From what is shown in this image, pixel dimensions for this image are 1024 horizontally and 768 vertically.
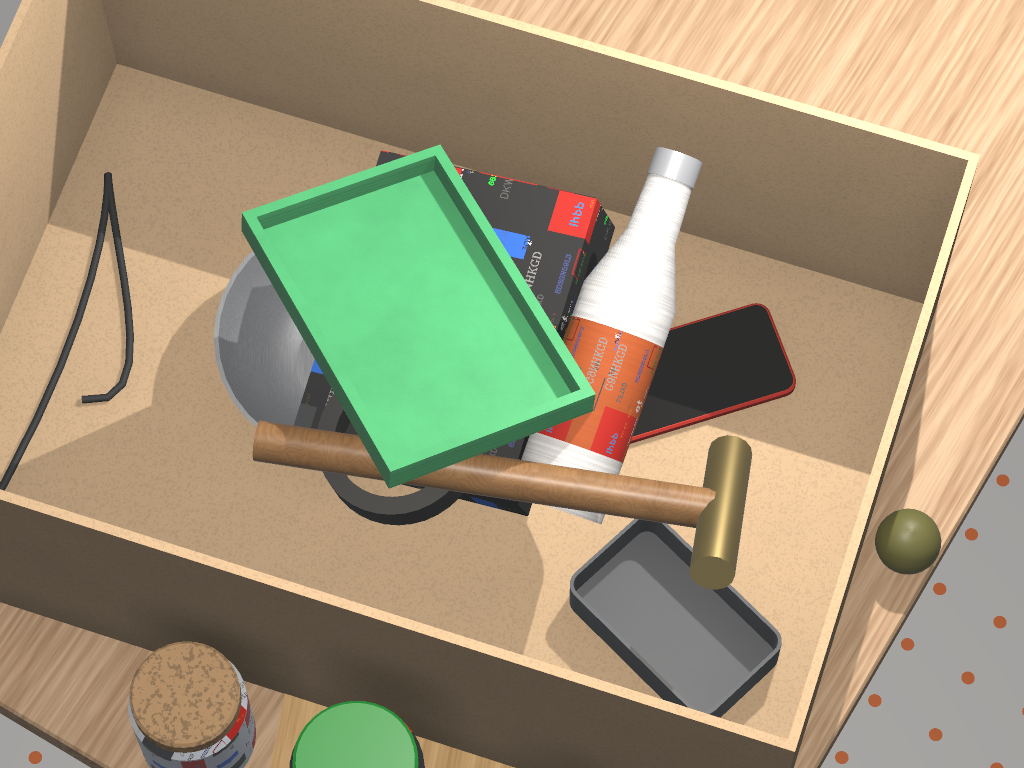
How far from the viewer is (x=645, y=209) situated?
196.1 cm

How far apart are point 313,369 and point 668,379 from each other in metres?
0.257

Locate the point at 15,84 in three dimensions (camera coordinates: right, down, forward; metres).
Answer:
(-0.315, -0.190, 2.029)

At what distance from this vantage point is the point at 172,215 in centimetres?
219.3

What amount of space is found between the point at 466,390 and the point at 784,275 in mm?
327

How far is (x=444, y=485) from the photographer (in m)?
1.932

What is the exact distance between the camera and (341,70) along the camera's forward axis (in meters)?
2.133

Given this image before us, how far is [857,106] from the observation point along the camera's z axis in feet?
7.303

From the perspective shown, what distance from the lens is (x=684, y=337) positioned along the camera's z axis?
214.6cm

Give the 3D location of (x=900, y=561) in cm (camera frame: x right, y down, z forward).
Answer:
(25.1, 11.4, 206.2)

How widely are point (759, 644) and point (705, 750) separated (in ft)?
0.676

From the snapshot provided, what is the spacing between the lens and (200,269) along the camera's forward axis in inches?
85.70

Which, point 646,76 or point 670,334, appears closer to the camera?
point 646,76

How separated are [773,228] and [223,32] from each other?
15.37 inches

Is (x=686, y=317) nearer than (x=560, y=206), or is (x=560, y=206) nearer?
(x=560, y=206)

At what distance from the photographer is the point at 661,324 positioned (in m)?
1.953

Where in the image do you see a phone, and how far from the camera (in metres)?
[716,371], 2.137 metres
